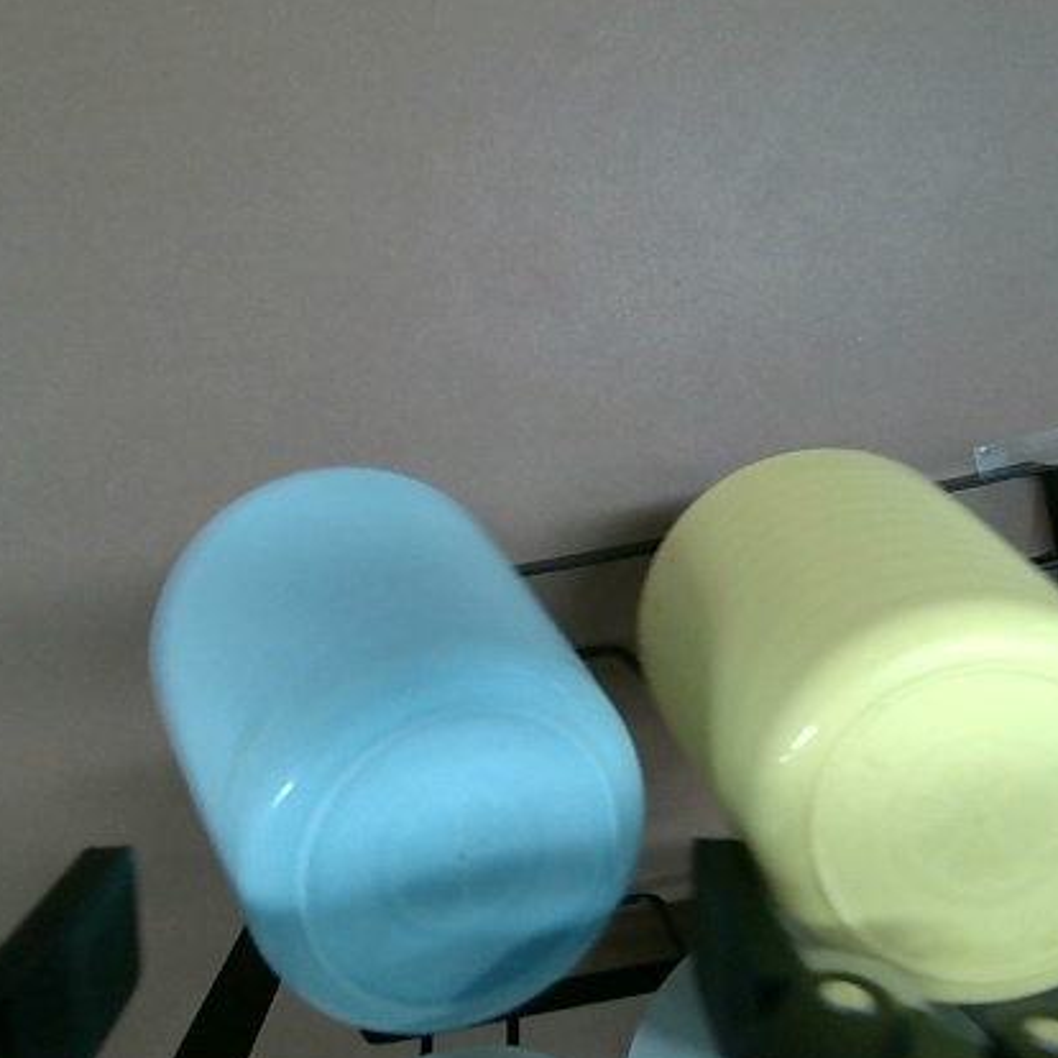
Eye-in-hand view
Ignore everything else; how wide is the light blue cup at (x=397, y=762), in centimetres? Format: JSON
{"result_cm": 5.9}
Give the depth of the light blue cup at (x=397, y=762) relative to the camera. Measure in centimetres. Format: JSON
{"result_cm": 13.1}
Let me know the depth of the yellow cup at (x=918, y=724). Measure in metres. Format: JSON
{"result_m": 0.128}
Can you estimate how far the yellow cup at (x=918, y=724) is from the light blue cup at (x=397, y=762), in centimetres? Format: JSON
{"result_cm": 6.8}
